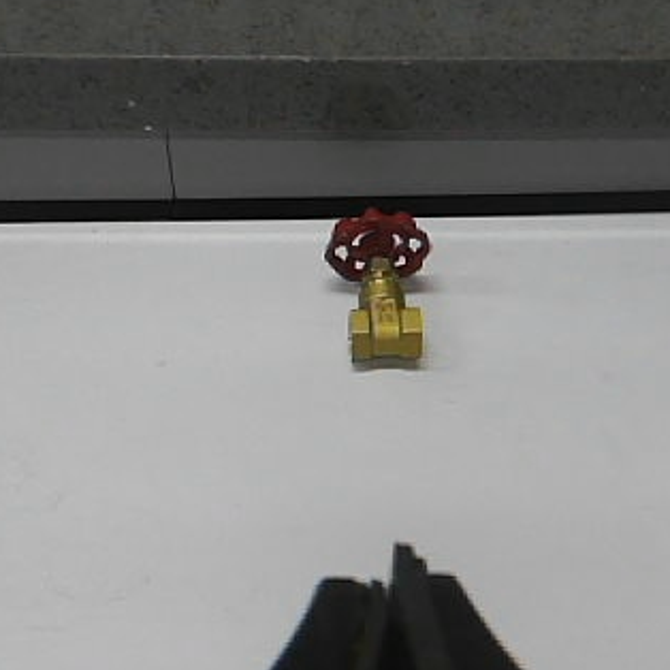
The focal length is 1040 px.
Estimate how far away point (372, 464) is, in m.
0.453
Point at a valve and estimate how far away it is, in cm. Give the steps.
Location: (374, 248)
Opposite edges: (377, 210), (377, 357)
Apparent size = 357 − 210 = 147 px
True size ≈ 7.3 cm
Depth = focal length × true size / apparent size = 1040 × 7.3 / 147 = 51.6 cm
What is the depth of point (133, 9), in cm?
53.9
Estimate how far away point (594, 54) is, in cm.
51.7
